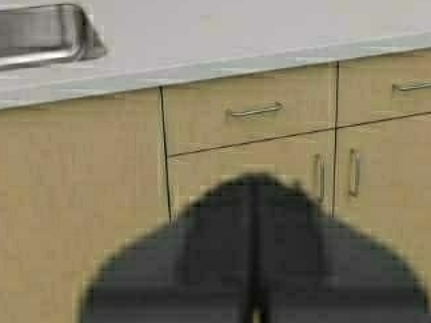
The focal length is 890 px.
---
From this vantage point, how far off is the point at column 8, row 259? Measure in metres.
1.57 m.
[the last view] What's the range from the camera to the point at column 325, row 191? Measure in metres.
1.67 m.
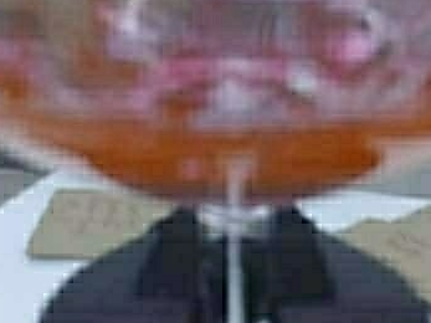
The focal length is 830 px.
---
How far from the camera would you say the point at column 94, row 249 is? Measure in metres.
1.20 m.
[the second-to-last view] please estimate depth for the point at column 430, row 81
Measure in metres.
1.64 m.
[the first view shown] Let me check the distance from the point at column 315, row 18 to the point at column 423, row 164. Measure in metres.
0.36 m.
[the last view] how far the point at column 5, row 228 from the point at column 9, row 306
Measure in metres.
0.25 m.
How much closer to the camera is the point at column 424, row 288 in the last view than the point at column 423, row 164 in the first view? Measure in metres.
0.67 m.
